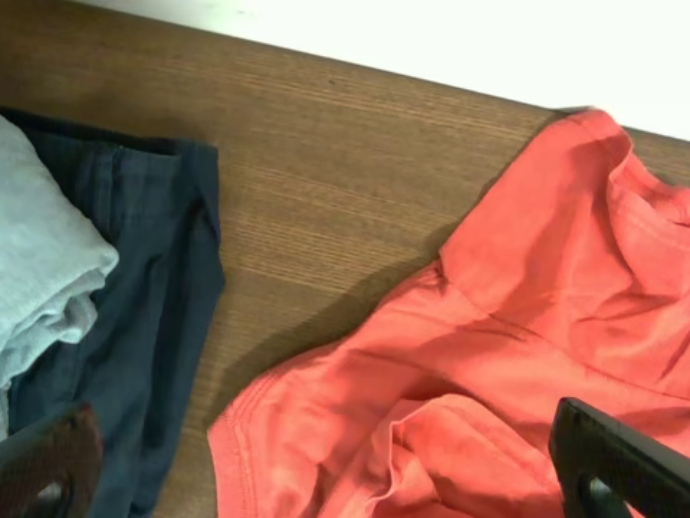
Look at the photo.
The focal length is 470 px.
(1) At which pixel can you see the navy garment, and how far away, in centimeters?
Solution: (148,288), 25.0 centimeters
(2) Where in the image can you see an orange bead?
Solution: I can't tell, because I don't see any orange bead.
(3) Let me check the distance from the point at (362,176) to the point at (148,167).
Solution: 12.8 centimeters
